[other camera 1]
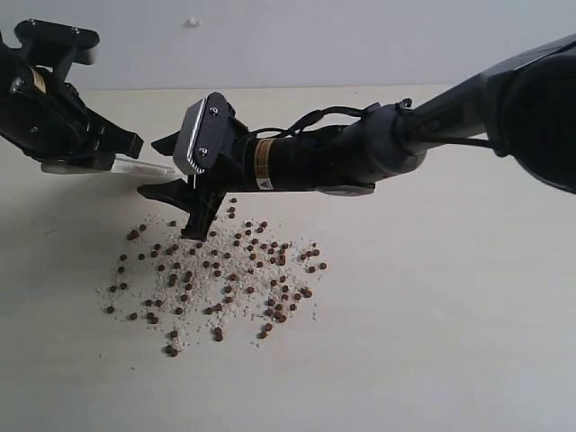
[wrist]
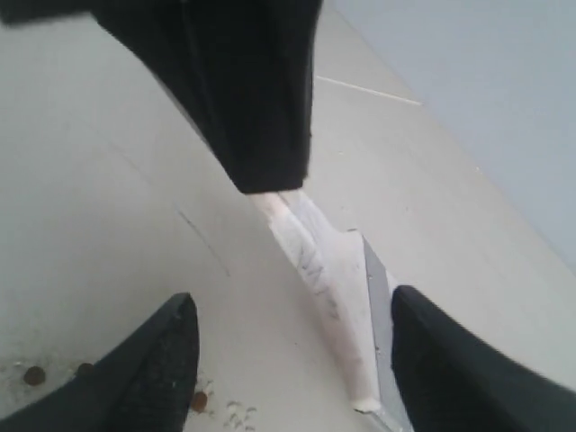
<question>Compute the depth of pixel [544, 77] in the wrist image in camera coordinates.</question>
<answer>48.2cm</answer>
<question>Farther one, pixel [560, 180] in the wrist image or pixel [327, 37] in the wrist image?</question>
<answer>Pixel [327, 37] in the wrist image</answer>
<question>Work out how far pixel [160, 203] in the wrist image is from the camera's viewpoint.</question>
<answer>30.6cm</answer>
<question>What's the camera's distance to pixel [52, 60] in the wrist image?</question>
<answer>41.8cm</answer>
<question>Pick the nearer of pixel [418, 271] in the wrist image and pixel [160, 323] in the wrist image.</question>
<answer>Pixel [160, 323] in the wrist image</answer>
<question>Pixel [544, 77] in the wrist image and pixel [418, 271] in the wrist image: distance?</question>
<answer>29.3cm</answer>
